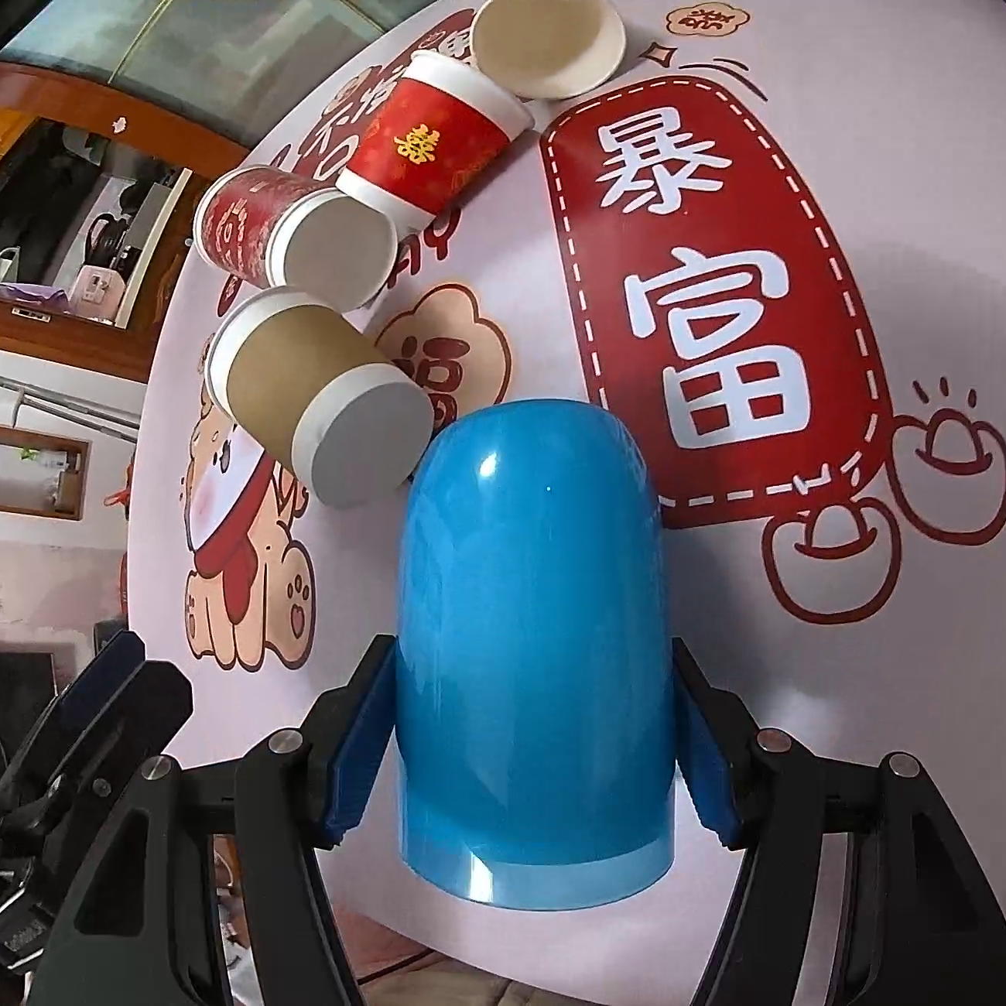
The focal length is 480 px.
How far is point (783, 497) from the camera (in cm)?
11.5
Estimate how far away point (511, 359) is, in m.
0.16
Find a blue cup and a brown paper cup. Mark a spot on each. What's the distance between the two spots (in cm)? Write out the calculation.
Blue cup: at (535, 714), depth ≈ 8.1 cm
Brown paper cup: at (306, 385), depth ≈ 13.8 cm
Gap across the image ≈ 10.9 cm
Depth gap = 13.8 - 8.1 = 5.7 cm
Total distance = sqrt(gap across the image^2 + depth gap^2) = sqrt(10.9^2 + 5.7^2) = 12.3 cm
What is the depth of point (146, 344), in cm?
94.9
